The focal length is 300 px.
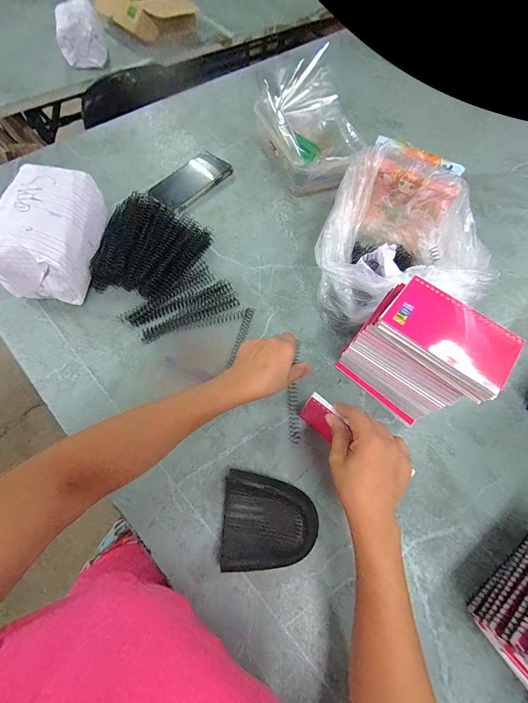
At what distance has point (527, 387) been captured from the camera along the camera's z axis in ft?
1.485

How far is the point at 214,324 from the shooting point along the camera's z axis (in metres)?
0.470

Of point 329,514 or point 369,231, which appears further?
point 369,231

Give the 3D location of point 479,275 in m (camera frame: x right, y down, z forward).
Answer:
(0.295, -0.104, 0.415)

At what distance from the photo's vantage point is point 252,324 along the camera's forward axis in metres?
0.470

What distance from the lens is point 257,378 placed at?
36.2 centimetres

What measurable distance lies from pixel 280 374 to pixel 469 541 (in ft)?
0.975

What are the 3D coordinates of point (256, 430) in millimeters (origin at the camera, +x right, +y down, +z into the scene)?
(-10, 105, 405)

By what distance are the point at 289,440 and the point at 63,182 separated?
1.585 feet

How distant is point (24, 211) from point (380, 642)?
0.606 metres

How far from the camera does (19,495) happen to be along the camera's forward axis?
0.249 meters

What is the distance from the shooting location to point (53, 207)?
1.353ft

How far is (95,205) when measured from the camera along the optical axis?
0.454 meters

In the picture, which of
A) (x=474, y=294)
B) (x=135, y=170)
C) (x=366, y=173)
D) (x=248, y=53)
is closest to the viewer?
(x=474, y=294)

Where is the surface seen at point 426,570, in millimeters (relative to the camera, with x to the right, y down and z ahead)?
(186, 250, 346)

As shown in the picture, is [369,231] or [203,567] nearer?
[203,567]

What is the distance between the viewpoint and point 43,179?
16.95 inches

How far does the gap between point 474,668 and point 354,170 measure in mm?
637

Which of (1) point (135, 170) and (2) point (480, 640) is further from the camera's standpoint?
(1) point (135, 170)

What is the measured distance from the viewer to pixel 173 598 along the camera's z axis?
29.6 centimetres

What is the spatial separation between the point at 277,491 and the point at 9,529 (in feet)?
0.815

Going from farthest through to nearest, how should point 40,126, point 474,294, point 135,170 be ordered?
point 40,126 > point 135,170 > point 474,294

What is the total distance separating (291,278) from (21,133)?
1.159 metres
